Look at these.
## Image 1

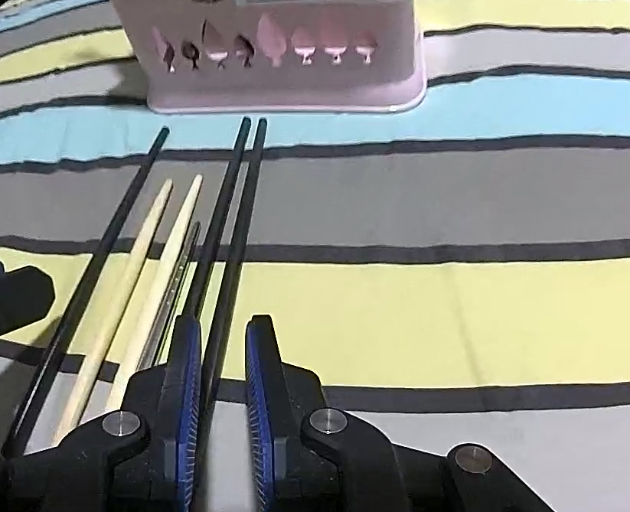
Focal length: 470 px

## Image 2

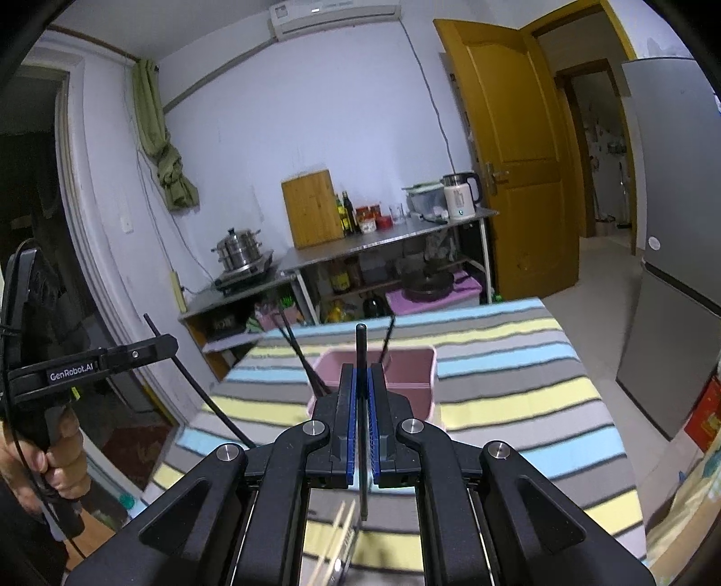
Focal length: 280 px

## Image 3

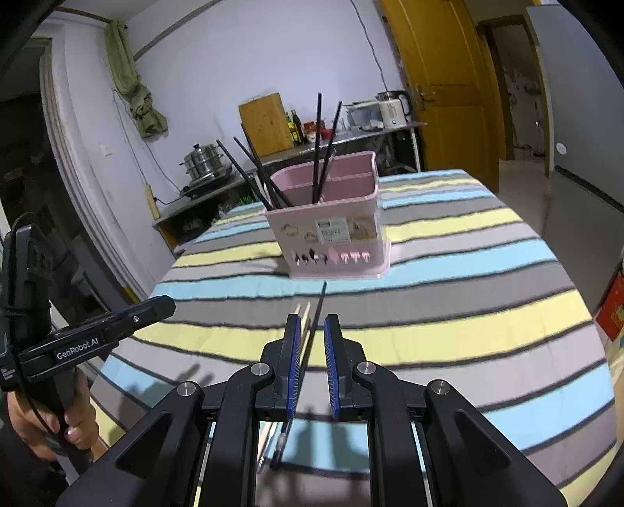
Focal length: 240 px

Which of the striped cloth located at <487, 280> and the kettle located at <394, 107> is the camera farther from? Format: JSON {"estimate": "kettle"}
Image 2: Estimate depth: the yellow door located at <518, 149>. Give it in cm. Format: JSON {"estimate_cm": 126.0}
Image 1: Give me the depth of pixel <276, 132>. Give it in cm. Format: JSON {"estimate_cm": 20.6}
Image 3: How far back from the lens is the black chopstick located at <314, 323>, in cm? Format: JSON {"estimate_cm": 27.2}
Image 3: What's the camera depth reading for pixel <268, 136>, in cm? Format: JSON {"estimate_cm": 151.0}
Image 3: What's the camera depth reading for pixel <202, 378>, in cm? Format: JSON {"estimate_cm": 24.6}
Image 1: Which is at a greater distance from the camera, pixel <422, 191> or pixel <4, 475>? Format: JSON {"estimate": "pixel <422, 191>"}
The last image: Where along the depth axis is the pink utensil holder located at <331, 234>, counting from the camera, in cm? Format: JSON {"estimate_cm": 28.9}
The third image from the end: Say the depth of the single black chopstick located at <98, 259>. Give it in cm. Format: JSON {"estimate_cm": 17.6}
